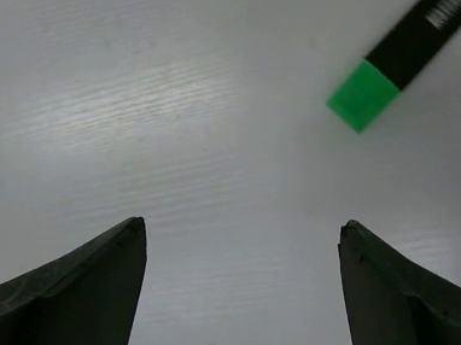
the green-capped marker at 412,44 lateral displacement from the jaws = right: 8 centimeters
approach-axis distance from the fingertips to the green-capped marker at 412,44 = 13 centimeters
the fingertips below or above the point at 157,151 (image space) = below
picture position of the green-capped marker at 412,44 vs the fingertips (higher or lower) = higher
